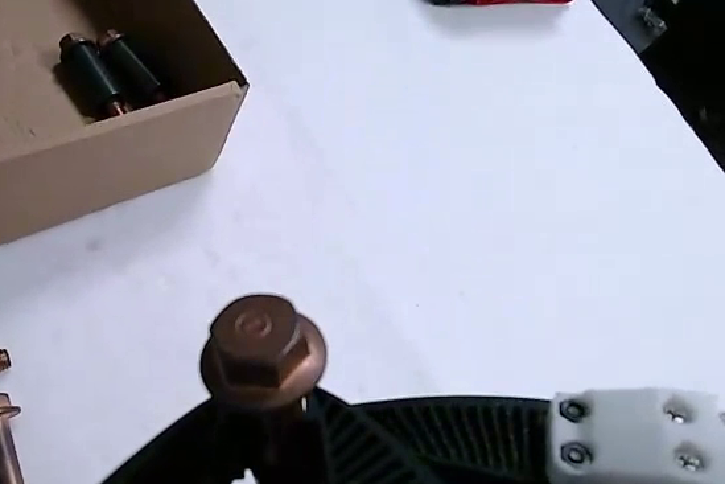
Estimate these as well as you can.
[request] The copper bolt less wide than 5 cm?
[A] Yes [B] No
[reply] [A] Yes
